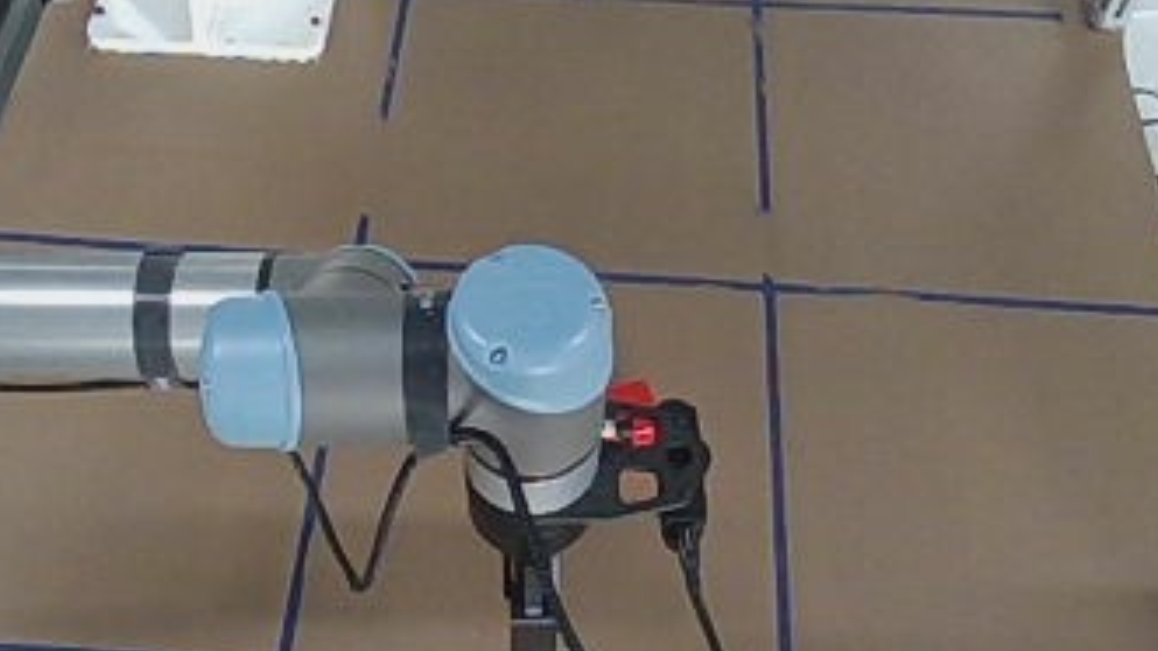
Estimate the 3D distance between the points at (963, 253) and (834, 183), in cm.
14.5
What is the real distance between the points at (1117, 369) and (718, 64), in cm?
51.3
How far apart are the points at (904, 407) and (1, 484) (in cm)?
79.8
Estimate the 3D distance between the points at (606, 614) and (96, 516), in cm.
44.2
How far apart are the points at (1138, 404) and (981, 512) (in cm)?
19.5
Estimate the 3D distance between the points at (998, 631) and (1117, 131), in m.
0.595
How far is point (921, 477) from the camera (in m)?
1.124
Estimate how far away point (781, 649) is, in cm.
103.4
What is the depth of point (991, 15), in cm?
145.6
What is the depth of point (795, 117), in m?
1.368
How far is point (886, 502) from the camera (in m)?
1.111
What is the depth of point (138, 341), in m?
0.722
